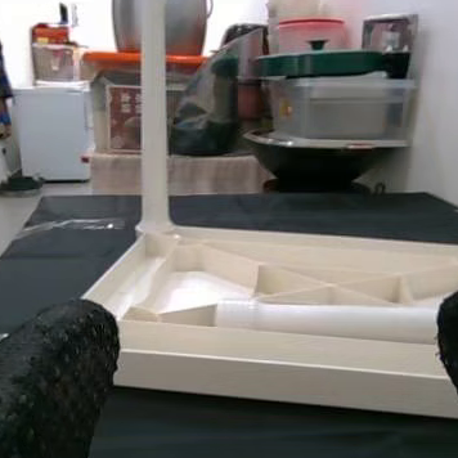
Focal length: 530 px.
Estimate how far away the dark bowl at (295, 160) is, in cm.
113.5
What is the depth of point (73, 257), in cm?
62.0
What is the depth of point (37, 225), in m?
0.740
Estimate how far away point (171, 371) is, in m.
0.352
